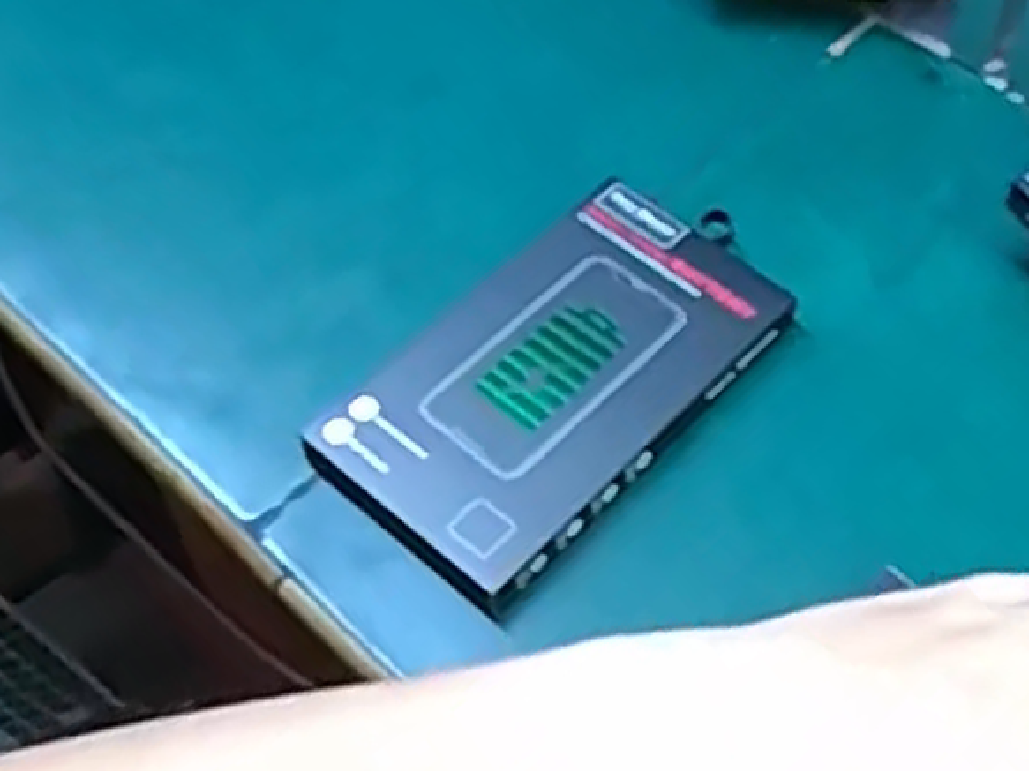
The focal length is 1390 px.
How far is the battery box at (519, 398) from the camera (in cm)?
42.0
